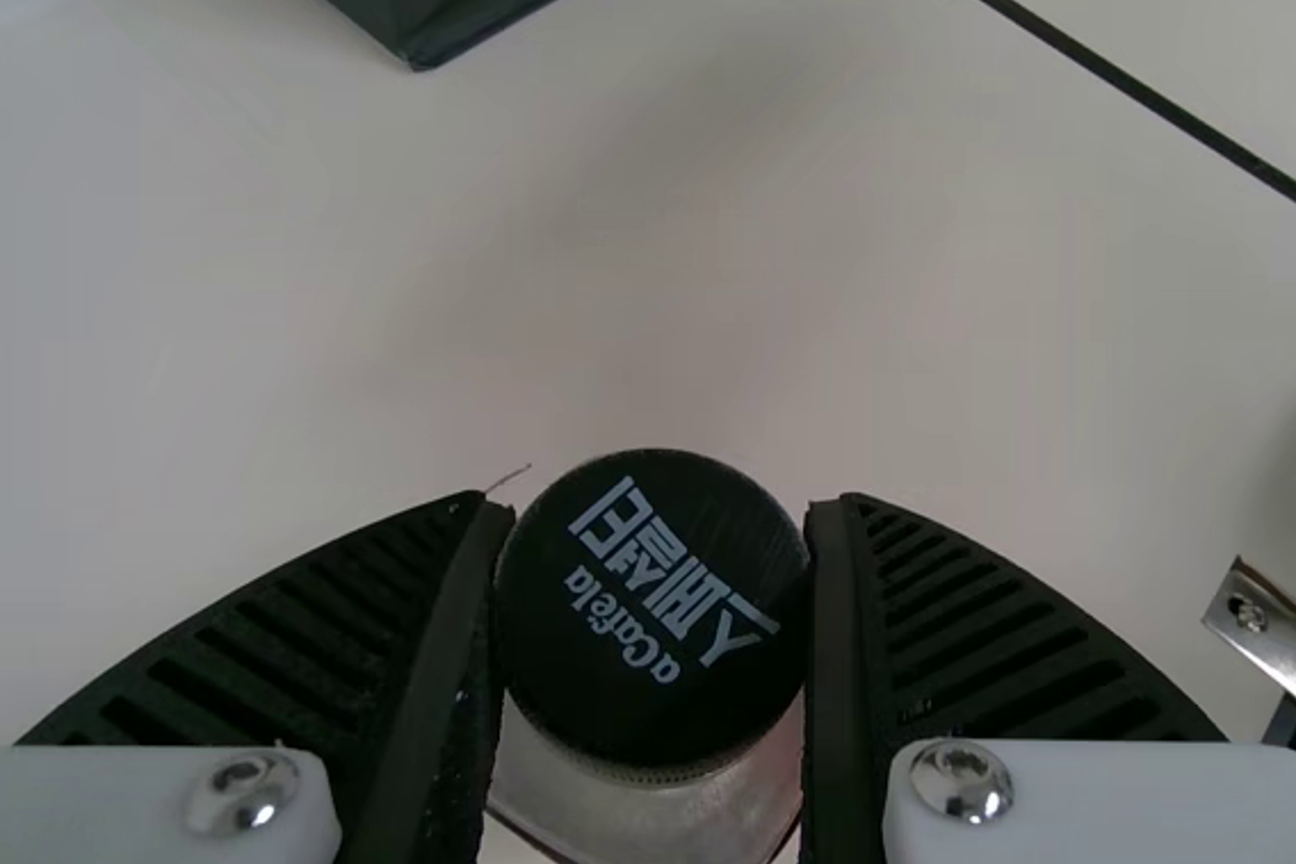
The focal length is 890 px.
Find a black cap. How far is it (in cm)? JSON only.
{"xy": [649, 580], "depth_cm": 10.7}
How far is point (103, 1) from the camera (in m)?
0.406
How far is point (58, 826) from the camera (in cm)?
6.3
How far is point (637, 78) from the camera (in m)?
0.437
